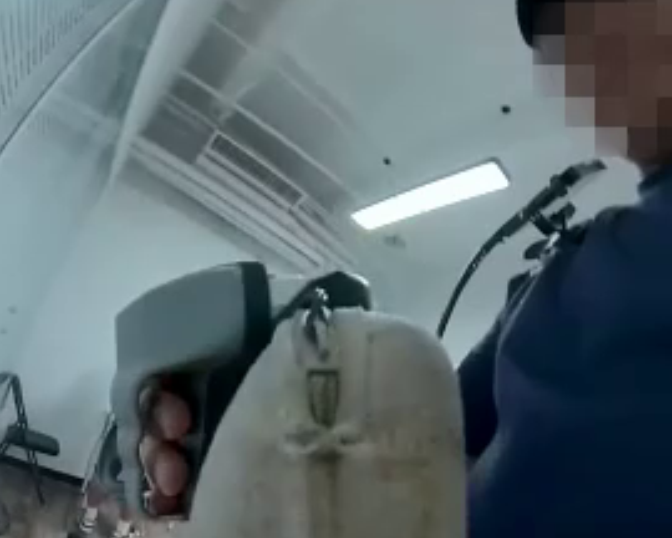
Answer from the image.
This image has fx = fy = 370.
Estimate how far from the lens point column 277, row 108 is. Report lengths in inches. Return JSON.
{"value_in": 120.3}
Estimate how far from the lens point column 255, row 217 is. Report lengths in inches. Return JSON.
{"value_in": 128.6}
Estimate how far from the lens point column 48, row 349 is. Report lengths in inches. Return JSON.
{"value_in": 92.3}
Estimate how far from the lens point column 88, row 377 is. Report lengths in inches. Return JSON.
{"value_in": 99.7}
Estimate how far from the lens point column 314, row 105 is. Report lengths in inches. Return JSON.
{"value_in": 116.4}
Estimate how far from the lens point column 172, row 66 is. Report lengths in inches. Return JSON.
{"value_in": 91.6}
